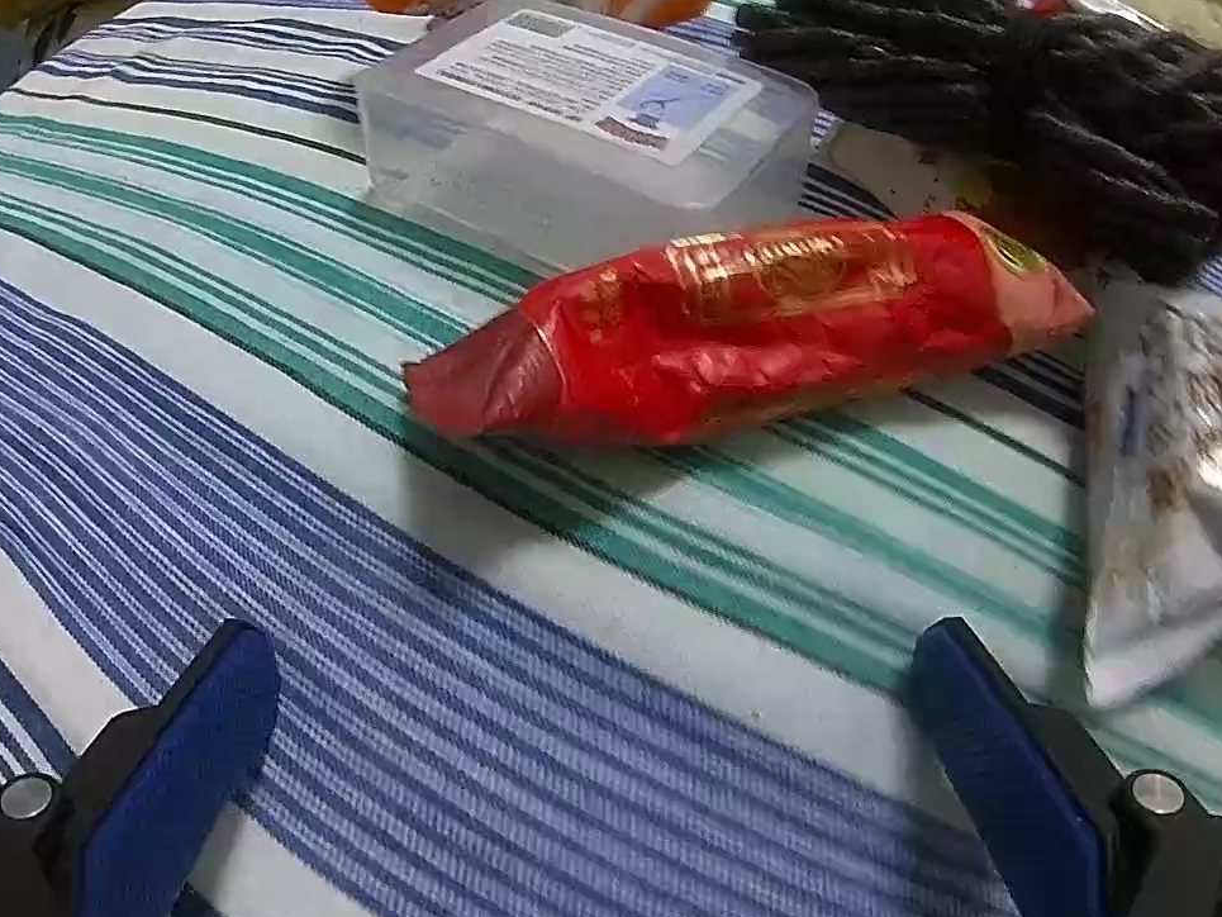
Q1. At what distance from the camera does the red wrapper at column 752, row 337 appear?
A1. 12.6 centimetres

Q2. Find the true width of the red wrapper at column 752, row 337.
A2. 3.2 centimetres

